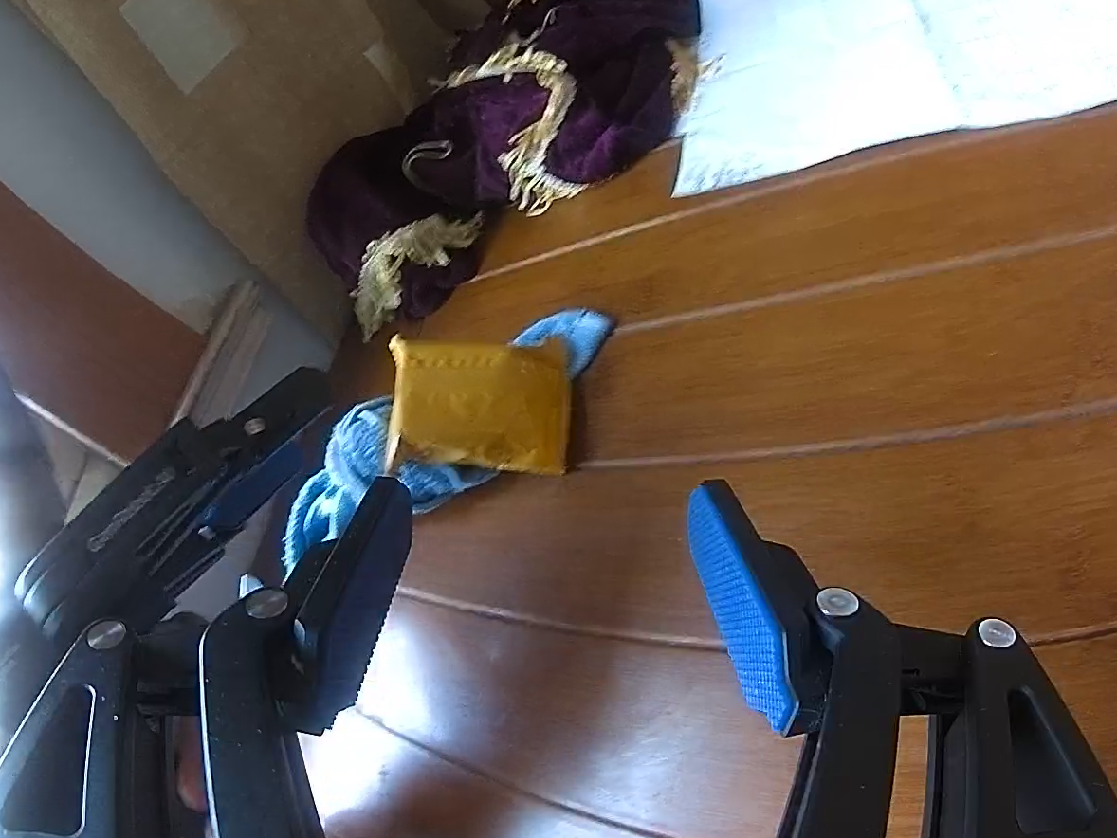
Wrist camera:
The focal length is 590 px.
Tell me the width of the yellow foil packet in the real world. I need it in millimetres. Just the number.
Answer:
50
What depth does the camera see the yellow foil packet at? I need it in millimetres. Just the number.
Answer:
232
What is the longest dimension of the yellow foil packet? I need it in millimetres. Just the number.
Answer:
72
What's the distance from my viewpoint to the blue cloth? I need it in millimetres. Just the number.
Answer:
274
